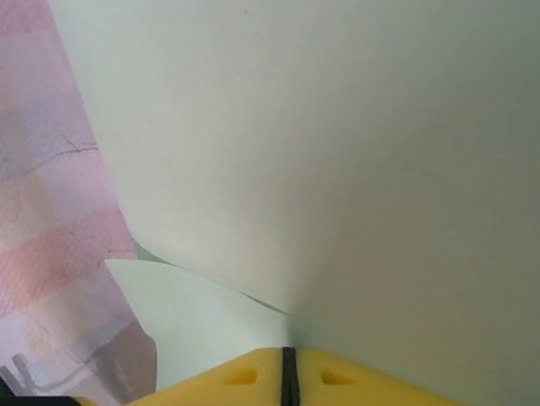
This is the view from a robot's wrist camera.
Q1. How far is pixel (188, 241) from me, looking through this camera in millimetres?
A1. 106mm

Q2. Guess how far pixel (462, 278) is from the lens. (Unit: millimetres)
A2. 61mm

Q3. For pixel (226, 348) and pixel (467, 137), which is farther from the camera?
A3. pixel (226, 348)

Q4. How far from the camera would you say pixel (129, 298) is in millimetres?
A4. 146mm

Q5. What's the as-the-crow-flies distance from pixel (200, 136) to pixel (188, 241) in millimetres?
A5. 27mm

